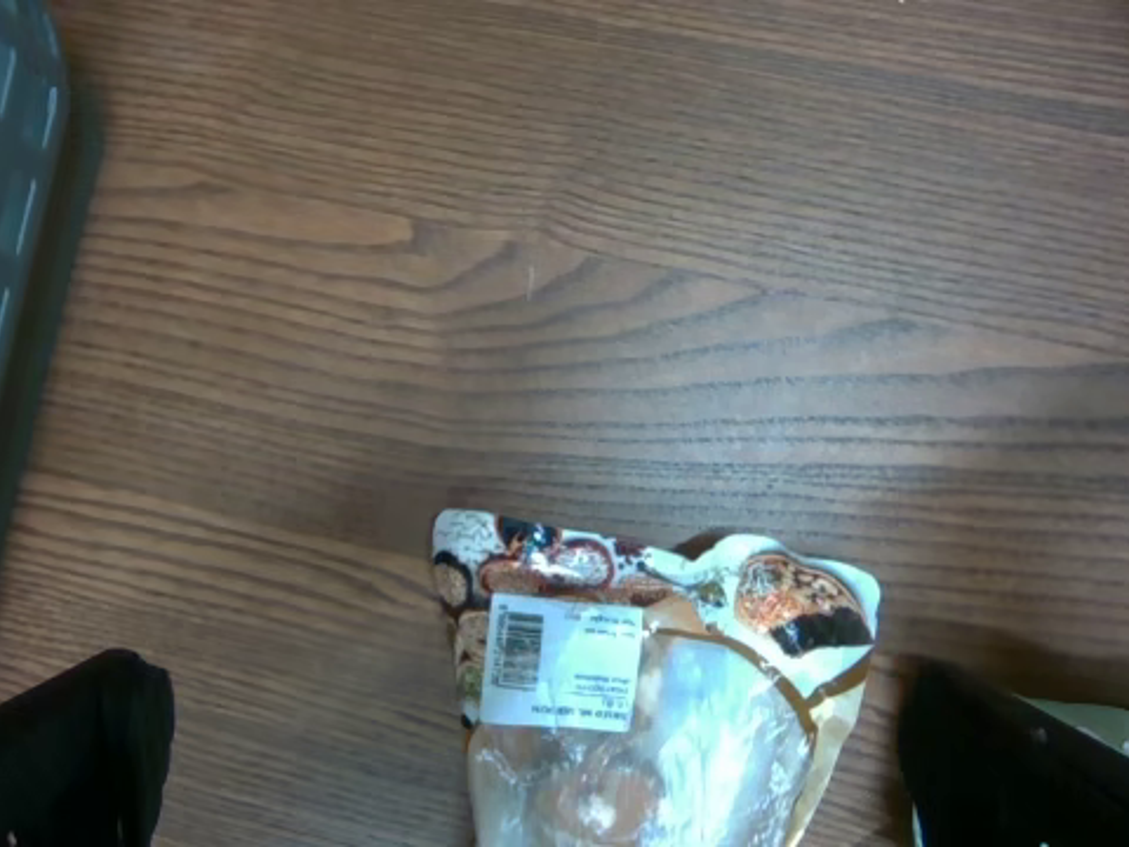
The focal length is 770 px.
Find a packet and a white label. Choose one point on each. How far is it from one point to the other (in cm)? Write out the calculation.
Packet: at (659, 669), depth ~ 24.7 cm
White label: at (560, 645), depth ~ 24.0 cm
Offset in the image plane ~ 3.4 cm
Depth offset = 24.7 - 24.0 = 0.7 cm
Total distance = sqrt(offset in the image plane**2 + depth offset**2) = sqrt(3.4**2 + 0.7**2) = 3.5 cm
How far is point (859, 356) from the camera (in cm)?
27.3
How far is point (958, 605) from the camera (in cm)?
26.6
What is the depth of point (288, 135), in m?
0.289
